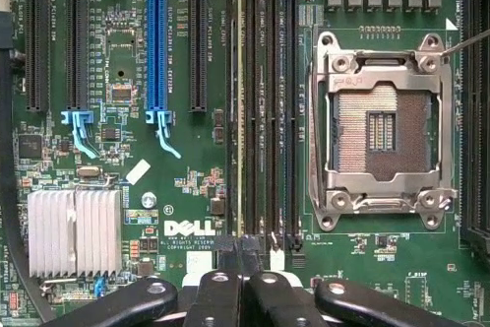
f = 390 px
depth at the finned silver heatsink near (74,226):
19.3 centimeters
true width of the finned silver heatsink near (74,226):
4.4 centimeters
